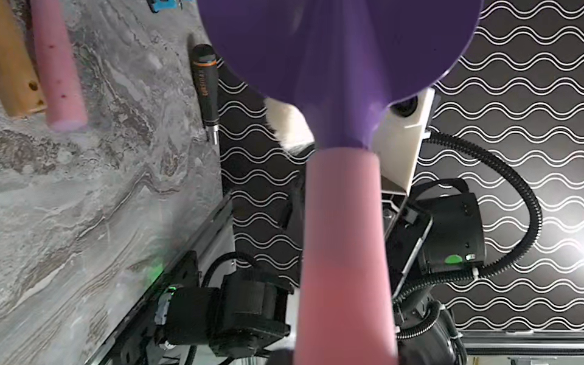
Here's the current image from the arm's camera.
Q1. whats closer to the camera pixel (x=159, y=202) or pixel (x=554, y=93)
[A] pixel (x=554, y=93)
[B] pixel (x=159, y=202)
A1. [B]

Q2. Say how far pixel (x=96, y=75) is from pixel (x=159, y=202).
[A] 0.18 m
[B] 0.27 m
A2. [A]

Q3. How far into the scene is pixel (x=96, y=75), counting from the camera?
[A] 0.41 m
[B] 0.16 m
[C] 0.66 m
[D] 0.26 m
A3. [A]

Q4. Tell me the distance between pixel (x=554, y=93) and pixel (x=224, y=320).
[A] 0.45 m
[B] 0.64 m
[C] 0.22 m
[D] 0.32 m
A4. [B]

